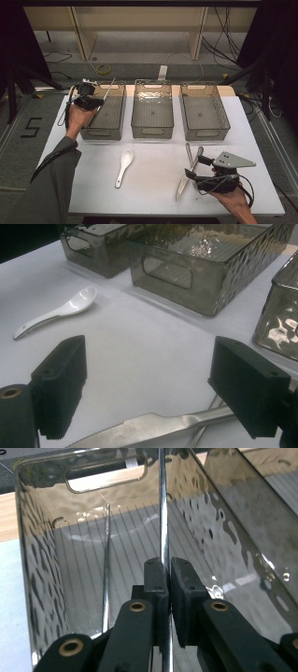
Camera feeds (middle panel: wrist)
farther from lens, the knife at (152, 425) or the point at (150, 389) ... The point at (150, 389)
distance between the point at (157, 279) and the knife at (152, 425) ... 204 millimetres
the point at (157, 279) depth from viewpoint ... 303 millimetres
